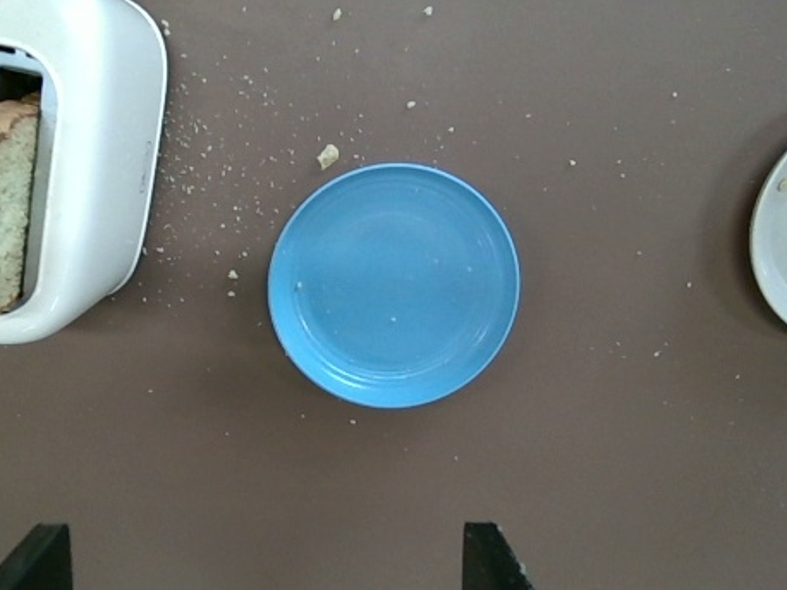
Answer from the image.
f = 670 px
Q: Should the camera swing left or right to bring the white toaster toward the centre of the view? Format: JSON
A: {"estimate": "left"}
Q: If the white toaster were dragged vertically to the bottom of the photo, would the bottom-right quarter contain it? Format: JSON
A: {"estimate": "no"}
